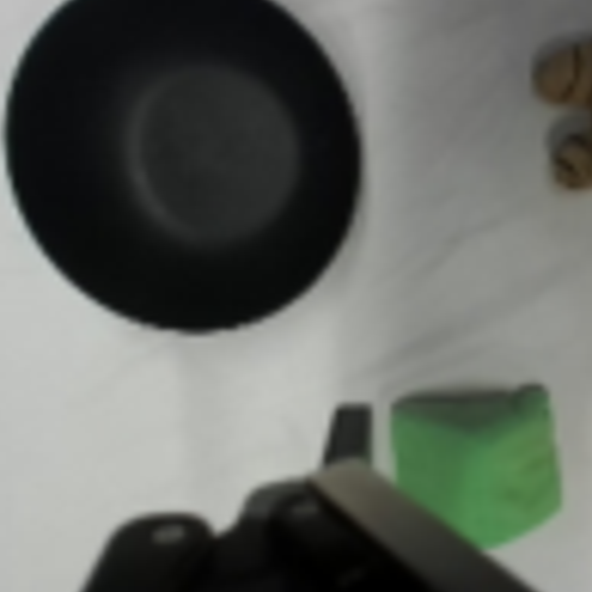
From the camera, the spot at (9, 442) is more distant than the spot at (363, 228) by 7.1 cm.
The spot at (491, 357) and the spot at (363, 228) sit about 11.0 cm from each other.
The distance of the spot at (9, 442) from the spot at (375, 33) is about 34.2 cm.
The distance from the camera to the spot at (588, 15) is 38.9 cm.
